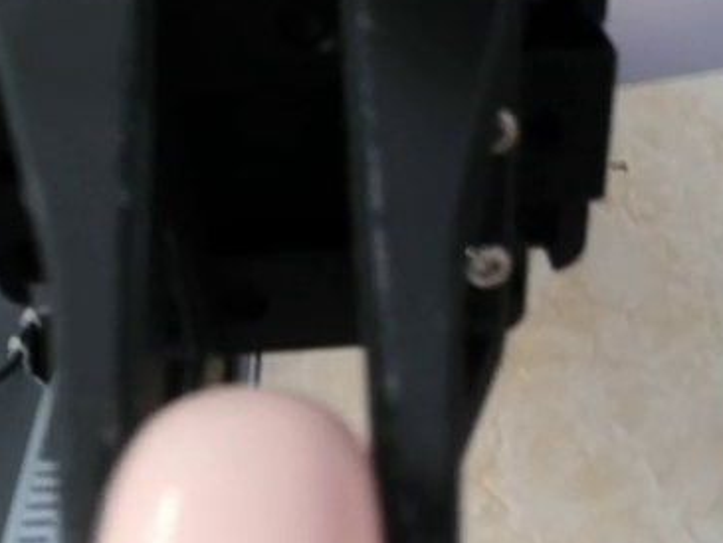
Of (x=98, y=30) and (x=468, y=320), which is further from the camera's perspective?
(x=468, y=320)

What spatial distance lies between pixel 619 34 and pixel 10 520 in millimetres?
520

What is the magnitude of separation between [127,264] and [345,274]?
0.06 metres

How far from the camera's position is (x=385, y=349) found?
85 mm

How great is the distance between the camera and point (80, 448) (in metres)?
0.08

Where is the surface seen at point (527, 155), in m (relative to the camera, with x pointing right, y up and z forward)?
(0.026, 0.018, 0.155)

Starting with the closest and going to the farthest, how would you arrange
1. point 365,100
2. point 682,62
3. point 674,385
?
1. point 365,100
2. point 674,385
3. point 682,62

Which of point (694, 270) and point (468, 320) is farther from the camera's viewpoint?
point (694, 270)

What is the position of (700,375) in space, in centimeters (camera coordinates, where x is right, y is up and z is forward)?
(16.9, -5.2, 49.4)

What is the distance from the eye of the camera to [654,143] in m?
0.64

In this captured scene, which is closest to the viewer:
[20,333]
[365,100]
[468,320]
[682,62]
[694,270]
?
[365,100]

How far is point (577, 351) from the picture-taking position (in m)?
0.52

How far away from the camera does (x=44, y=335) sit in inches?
23.98

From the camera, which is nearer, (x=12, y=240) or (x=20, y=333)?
(x=12, y=240)

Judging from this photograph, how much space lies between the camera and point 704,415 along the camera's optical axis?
0.47 meters

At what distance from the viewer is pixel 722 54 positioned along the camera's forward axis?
72.3 cm

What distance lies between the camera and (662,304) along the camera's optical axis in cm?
53.3

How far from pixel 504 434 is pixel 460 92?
400mm

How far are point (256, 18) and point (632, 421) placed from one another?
400 millimetres

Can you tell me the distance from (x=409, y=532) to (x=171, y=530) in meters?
0.02

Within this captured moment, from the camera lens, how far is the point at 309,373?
1.802 feet

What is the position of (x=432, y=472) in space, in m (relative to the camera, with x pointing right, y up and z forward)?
(0.006, -0.016, 0.081)
